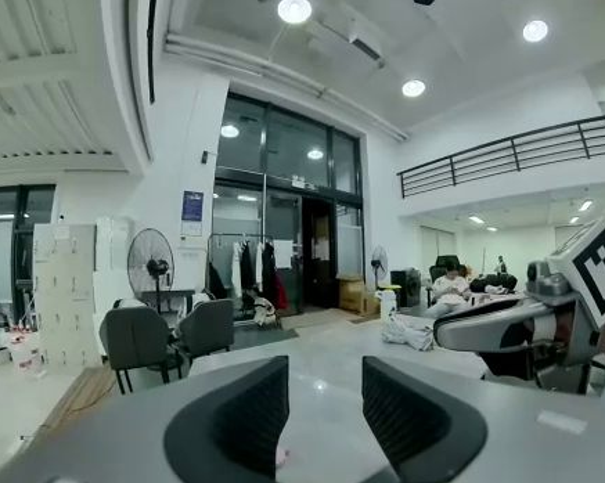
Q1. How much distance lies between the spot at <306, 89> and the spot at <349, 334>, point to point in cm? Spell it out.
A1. Four hundred sixty-four centimetres.

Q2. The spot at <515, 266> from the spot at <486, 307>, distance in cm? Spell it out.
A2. Six hundred ninety centimetres.

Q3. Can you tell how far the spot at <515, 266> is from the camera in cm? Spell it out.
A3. Four hundred three centimetres.

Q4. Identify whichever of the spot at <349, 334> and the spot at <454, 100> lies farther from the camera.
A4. The spot at <454, 100>.

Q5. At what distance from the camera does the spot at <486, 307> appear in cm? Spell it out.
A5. Sixteen centimetres.

